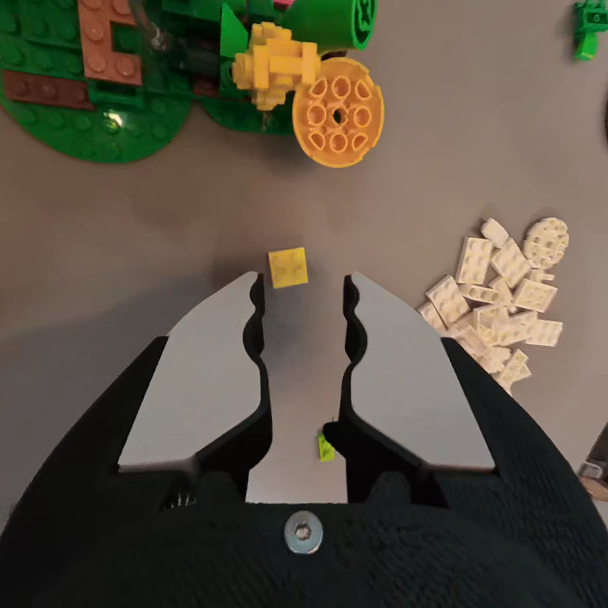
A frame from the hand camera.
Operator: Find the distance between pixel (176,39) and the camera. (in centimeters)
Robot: 9.6 centimeters.
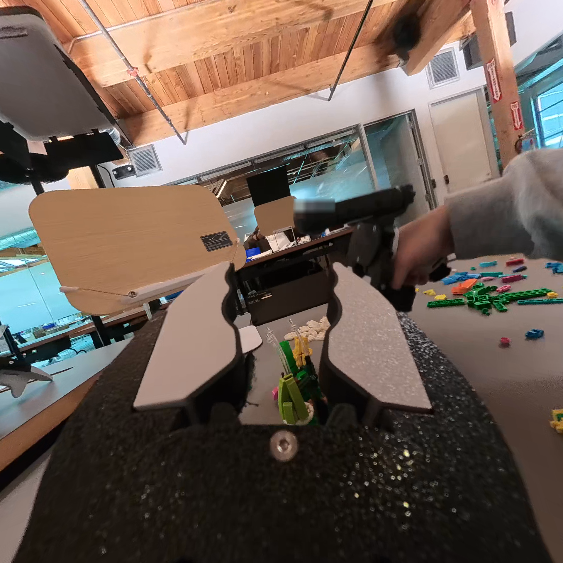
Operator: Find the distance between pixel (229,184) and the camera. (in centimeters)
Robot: 400.0 centimeters.
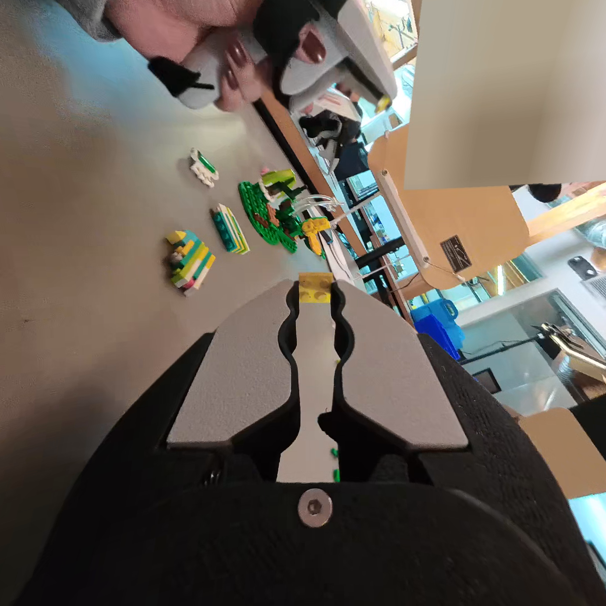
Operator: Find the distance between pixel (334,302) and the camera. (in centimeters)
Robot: 12.2 centimeters.
